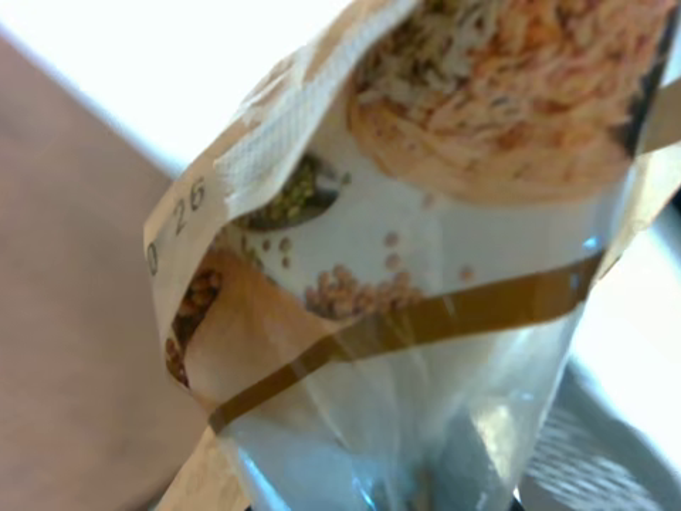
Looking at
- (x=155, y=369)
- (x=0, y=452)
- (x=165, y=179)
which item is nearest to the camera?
(x=0, y=452)

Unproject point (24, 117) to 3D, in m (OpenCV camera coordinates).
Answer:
(-0.319, -0.140, 0.473)

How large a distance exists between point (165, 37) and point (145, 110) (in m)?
0.098

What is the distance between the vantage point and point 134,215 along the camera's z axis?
0.507 m

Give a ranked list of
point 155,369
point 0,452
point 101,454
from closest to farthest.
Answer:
point 0,452, point 101,454, point 155,369

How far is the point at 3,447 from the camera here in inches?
14.65

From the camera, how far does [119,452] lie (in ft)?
1.377

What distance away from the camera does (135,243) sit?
1.629ft

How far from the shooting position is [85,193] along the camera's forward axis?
1.585 ft

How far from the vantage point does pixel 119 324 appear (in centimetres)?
45.8

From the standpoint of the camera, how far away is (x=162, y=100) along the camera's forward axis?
498 millimetres

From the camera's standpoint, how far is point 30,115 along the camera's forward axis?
477mm

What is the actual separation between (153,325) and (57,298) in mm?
90

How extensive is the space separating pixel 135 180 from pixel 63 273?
0.132 metres

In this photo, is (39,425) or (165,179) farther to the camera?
(165,179)

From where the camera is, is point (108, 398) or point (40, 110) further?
point (40, 110)

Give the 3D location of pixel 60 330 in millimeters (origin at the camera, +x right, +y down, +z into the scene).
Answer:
(-255, 68, 425)

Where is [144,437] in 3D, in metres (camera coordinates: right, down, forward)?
(-0.184, 0.171, 0.436)

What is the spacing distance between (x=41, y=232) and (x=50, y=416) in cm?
17.1

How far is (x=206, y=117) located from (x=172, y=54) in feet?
0.220

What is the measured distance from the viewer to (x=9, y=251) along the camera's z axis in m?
0.423

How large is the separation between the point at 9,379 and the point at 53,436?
0.197 feet

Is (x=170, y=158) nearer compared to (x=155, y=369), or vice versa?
(x=155, y=369)
